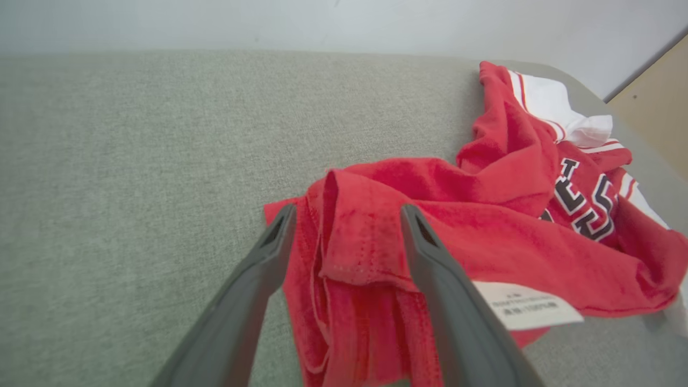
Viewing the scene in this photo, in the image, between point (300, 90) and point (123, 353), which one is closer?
point (123, 353)

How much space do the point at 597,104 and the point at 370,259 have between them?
56.4cm

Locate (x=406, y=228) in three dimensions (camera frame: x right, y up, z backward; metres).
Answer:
(0.022, -0.015, -0.093)

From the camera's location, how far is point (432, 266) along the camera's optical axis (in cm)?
7.4

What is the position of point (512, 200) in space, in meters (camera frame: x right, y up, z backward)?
(0.099, -0.008, -0.152)

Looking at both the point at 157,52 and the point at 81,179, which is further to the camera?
the point at 157,52

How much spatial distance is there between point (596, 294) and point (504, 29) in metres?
0.580

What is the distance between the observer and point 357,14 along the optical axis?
0.398 m

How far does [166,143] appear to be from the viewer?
5.90 inches

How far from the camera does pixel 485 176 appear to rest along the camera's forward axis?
0.148 meters

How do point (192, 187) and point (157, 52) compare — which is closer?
point (192, 187)

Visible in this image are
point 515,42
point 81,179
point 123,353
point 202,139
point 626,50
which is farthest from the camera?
point 626,50

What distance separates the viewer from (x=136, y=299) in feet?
0.341

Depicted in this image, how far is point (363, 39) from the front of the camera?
436 mm

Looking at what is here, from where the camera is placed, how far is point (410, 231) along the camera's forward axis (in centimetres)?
8.8

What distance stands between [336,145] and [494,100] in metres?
0.147

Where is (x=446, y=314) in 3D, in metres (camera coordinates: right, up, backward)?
(0.025, -0.031, -0.064)

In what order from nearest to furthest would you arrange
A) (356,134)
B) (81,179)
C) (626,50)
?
(81,179) → (356,134) → (626,50)

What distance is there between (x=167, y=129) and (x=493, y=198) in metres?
0.195

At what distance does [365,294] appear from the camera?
0.105 meters

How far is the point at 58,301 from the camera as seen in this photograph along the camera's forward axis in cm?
9.6

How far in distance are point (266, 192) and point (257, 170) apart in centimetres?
1.6

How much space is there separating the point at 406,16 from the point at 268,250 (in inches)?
18.93
